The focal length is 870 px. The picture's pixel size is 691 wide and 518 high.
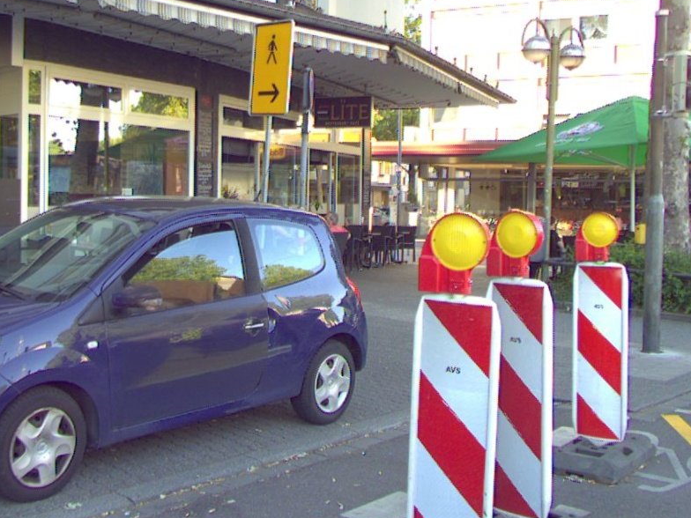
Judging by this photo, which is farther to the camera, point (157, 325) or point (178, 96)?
point (178, 96)

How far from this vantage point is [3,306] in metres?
4.26

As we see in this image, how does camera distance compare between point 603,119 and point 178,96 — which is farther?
point 603,119

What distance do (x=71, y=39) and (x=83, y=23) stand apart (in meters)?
0.28

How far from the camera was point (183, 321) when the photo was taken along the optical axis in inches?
194

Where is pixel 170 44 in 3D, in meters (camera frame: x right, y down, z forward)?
(-2.61, -3.09, 12.73)

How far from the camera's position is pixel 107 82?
11602 millimetres

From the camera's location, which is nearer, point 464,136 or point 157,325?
point 157,325

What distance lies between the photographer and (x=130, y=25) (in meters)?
11.3

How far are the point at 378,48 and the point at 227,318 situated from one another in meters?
8.04

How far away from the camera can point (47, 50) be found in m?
10.5

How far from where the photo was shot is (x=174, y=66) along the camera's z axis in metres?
12.9

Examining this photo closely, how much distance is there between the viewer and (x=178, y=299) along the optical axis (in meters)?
5.75

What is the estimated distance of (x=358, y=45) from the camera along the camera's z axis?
39.8 ft

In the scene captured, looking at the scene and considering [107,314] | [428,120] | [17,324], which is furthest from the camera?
[428,120]

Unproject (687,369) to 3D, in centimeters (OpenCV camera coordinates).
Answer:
(296, 92, 854)

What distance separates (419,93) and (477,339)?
452 inches

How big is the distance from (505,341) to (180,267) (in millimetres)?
4216

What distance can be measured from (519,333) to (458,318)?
959mm

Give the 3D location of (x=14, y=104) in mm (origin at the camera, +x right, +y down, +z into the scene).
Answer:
(-4164, -1872, 10433)

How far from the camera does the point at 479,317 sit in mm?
11271

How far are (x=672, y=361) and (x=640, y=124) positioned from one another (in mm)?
6931

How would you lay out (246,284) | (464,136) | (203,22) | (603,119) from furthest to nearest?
1. (464,136)
2. (603,119)
3. (203,22)
4. (246,284)
